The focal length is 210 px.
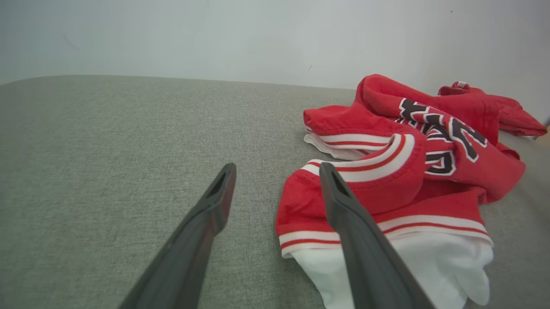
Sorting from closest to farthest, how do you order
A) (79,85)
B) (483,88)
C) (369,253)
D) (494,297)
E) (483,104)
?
(369,253)
(494,297)
(483,104)
(79,85)
(483,88)

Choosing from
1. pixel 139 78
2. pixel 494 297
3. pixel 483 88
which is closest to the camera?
pixel 494 297

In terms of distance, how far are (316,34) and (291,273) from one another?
54.8 centimetres

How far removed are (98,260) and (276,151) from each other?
161 millimetres

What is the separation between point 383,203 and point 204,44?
0.506 metres

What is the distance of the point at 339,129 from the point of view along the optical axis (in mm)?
201

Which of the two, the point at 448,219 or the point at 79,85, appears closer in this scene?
the point at 448,219

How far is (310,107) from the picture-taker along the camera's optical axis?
30.9 centimetres

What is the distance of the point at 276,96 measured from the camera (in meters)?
0.329

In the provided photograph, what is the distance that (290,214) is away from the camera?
6.08 inches

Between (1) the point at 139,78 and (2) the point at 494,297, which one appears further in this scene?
(1) the point at 139,78

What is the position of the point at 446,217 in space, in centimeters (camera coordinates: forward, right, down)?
(14.9, 12.8, 4.0)

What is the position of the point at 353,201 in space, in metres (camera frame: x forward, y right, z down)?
(0.082, 0.031, 0.015)

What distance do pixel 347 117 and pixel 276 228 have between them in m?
0.125

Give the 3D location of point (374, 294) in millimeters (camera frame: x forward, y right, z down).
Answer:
(55, 27, 35)

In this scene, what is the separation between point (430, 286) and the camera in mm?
142

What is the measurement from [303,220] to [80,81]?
38.7 centimetres

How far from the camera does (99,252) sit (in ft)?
0.415

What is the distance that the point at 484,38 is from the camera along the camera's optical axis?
1.918 feet

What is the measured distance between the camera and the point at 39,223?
0.132 meters

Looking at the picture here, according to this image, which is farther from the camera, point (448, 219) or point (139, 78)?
point (139, 78)

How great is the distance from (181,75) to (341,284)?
547mm

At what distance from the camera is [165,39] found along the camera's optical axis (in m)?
0.456
